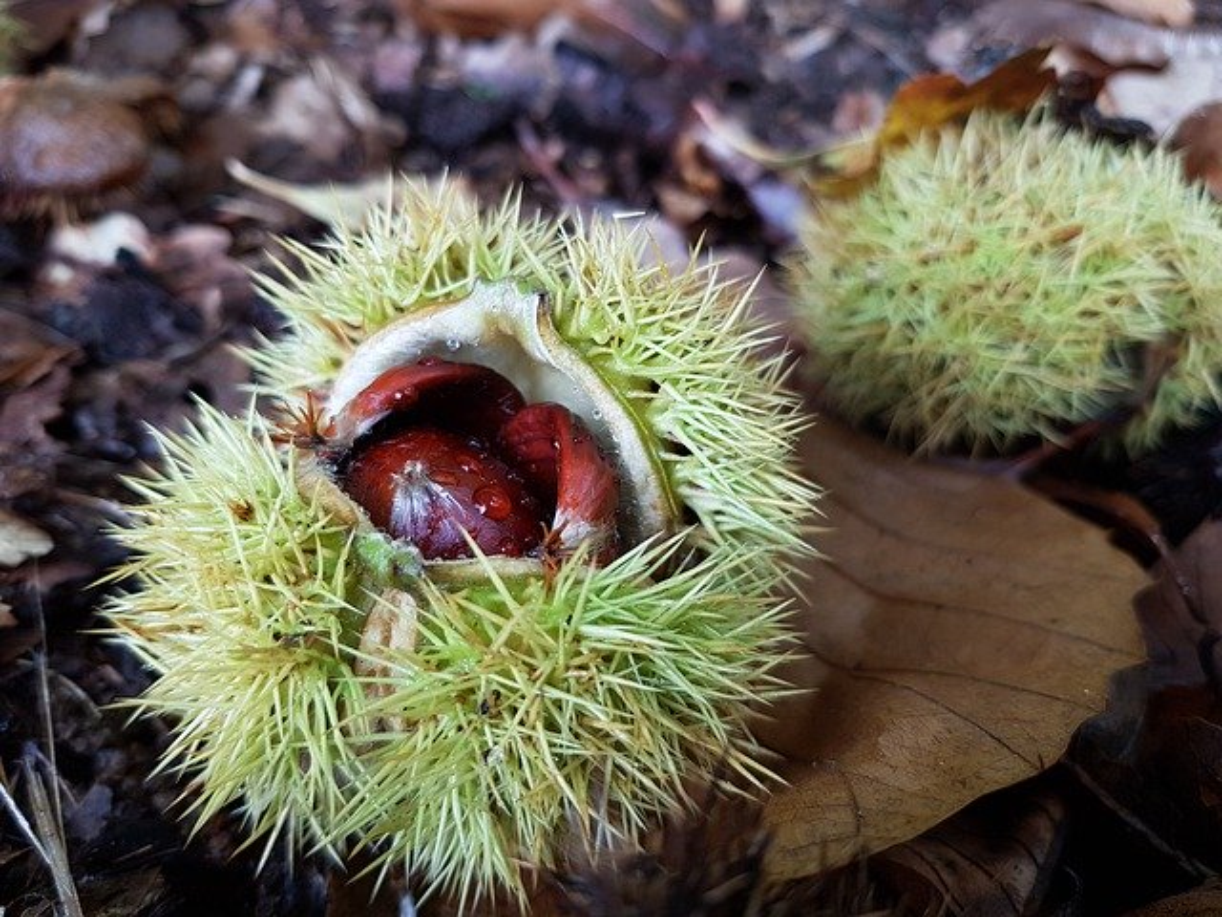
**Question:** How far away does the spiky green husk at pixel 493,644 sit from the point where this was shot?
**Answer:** ~15.9 cm

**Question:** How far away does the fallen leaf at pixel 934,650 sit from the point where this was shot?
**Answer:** ~19.7 cm

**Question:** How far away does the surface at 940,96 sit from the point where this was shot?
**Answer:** ~22.8 cm

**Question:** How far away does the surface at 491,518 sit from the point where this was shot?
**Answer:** ~17.3 cm

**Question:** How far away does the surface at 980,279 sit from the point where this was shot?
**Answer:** ~21.0 cm

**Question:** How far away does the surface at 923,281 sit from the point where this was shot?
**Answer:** ~21.4 cm

